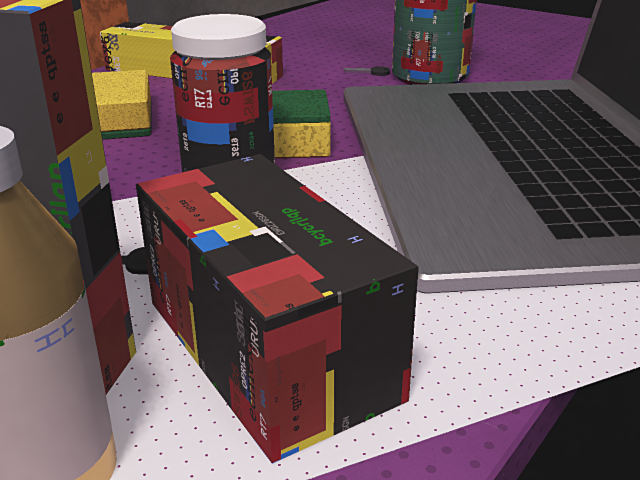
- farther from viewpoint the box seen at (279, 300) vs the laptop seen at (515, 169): the laptop
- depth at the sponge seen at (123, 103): 59.3 centimeters
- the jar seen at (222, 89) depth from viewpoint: 46.2 centimeters
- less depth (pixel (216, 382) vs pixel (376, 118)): pixel (216, 382)
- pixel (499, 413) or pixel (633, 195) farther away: pixel (633, 195)
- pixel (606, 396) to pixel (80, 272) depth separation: 108.0 centimeters
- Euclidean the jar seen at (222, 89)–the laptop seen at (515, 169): 21.0 centimeters
